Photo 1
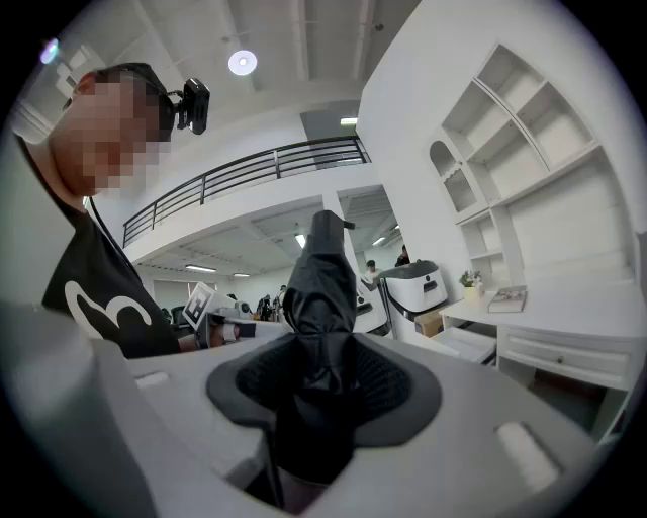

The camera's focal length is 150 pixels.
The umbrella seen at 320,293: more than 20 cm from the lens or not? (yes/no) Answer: No.
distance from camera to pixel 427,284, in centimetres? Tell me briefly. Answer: About 120 cm.
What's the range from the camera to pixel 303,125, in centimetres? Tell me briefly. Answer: Close to 284 cm.
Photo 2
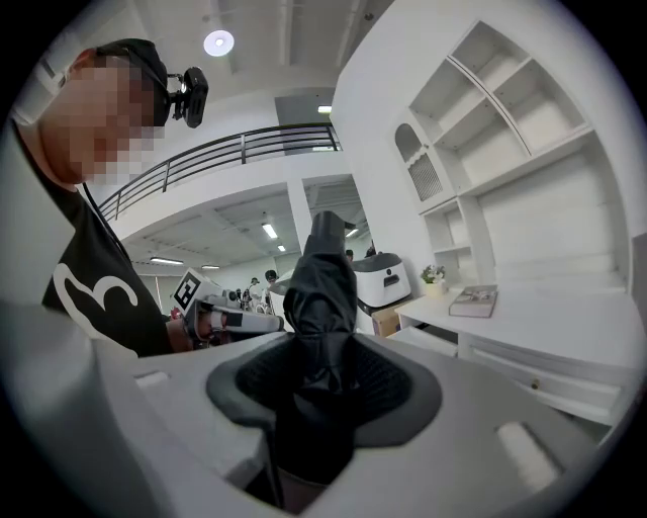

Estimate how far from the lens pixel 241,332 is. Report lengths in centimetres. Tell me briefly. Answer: I'd say 19 cm.
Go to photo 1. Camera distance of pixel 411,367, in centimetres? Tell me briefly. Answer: It's about 6 cm away.
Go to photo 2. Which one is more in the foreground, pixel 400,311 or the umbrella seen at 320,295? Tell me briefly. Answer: The umbrella seen at 320,295, by the look of it.
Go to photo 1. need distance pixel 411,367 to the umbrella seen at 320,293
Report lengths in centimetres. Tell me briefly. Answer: About 7 cm apart.
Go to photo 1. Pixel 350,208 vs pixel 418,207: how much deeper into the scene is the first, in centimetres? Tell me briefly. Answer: Close to 184 cm.
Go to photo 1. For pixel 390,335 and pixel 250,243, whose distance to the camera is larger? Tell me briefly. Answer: Probably pixel 250,243.
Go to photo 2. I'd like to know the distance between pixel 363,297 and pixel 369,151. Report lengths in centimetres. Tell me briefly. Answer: They're about 168 cm apart.
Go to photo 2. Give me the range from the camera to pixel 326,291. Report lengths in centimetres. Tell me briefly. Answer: Around 11 cm.
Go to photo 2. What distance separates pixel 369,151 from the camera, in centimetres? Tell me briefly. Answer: Maybe 160 cm.
